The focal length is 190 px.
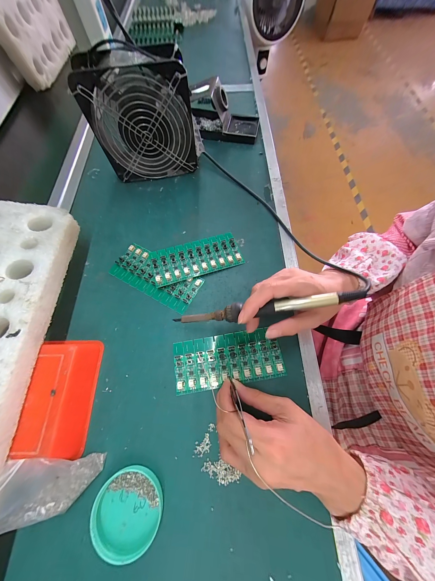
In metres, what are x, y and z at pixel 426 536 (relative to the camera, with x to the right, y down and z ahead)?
(0.155, 0.183, 0.143)

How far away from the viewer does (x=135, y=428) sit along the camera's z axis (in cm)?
22.7

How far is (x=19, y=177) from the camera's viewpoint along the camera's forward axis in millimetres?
445

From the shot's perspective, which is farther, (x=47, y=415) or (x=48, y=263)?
(x=48, y=263)

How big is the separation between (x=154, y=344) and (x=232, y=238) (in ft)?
0.653

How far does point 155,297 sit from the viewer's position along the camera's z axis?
28.5 centimetres

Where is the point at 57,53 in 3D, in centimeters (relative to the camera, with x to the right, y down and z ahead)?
(-42.9, -63.5, 51.6)

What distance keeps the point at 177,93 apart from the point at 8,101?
0.496m

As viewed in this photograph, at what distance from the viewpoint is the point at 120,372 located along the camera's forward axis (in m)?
0.248

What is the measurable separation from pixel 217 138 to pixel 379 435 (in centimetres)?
61.0

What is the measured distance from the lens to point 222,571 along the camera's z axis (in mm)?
184

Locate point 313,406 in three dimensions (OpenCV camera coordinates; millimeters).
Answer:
(115, 138, 230)

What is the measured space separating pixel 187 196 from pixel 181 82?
14.4 centimetres

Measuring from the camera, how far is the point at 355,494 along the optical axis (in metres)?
0.166

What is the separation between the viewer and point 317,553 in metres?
0.187

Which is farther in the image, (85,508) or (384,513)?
(85,508)

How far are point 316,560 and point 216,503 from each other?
105 millimetres

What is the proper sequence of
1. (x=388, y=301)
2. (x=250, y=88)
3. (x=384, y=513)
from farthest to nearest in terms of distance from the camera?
(x=250, y=88), (x=388, y=301), (x=384, y=513)

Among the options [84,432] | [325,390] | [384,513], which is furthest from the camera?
[325,390]

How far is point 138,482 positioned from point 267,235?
14.24 inches

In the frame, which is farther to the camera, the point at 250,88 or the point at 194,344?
the point at 250,88

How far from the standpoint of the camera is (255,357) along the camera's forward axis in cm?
25.2

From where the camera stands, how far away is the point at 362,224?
1283 millimetres
